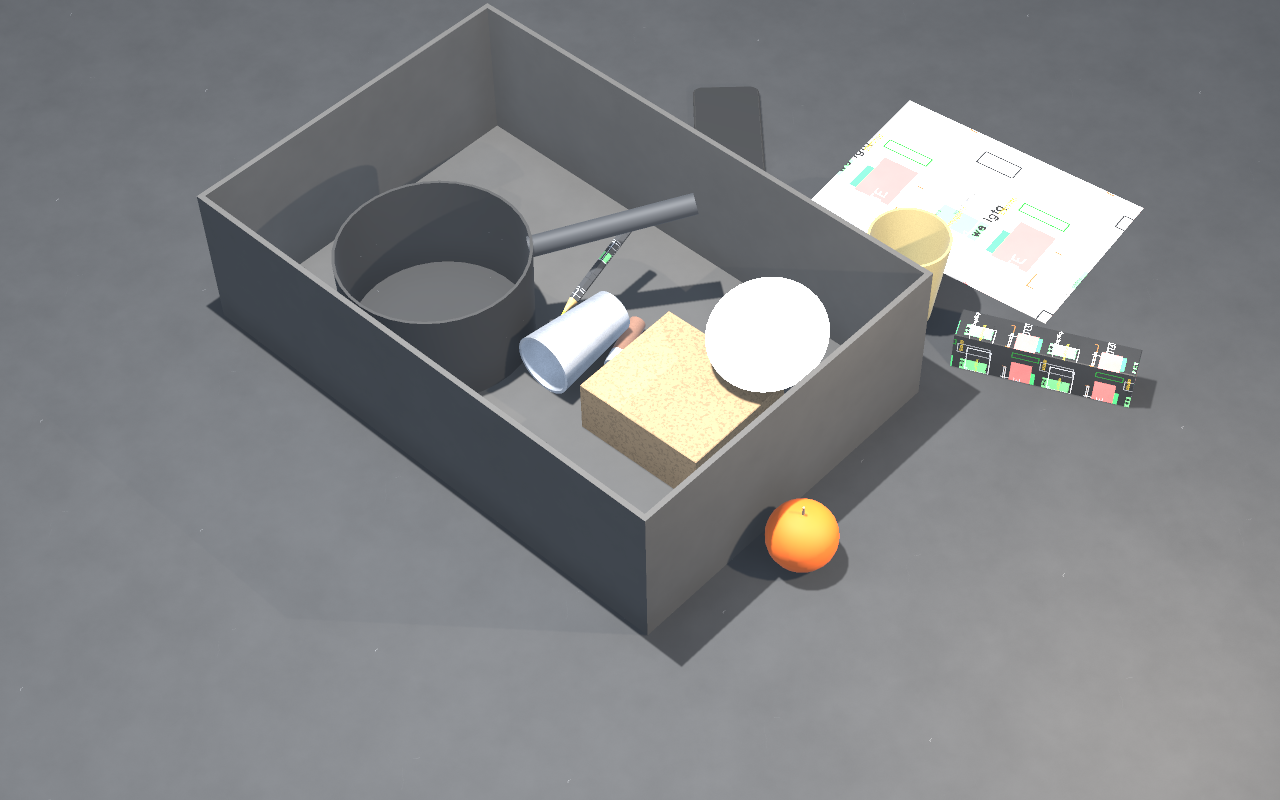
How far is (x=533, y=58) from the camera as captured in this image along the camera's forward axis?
233.0 centimetres

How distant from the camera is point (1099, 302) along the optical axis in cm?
227.5

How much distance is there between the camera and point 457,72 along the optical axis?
235.7 cm

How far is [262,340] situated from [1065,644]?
2.828 ft

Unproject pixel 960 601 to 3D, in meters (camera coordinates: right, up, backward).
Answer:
(0.296, -0.186, -2.029)

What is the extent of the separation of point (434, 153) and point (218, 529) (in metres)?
0.529

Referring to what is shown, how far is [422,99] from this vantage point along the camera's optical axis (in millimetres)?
2335

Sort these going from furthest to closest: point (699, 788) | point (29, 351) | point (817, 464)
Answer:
point (29, 351) → point (817, 464) → point (699, 788)

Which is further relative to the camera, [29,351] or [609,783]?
[29,351]

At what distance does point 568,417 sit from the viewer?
2.179 m

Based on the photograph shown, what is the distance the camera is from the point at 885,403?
7.050ft

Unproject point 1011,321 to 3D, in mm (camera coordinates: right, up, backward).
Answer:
(372, 79, -2195)

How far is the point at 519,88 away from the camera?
2385 mm

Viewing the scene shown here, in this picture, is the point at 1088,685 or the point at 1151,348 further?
the point at 1151,348

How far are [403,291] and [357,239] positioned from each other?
3.43 inches

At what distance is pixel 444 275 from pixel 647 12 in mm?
487

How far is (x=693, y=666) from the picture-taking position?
6.515 feet
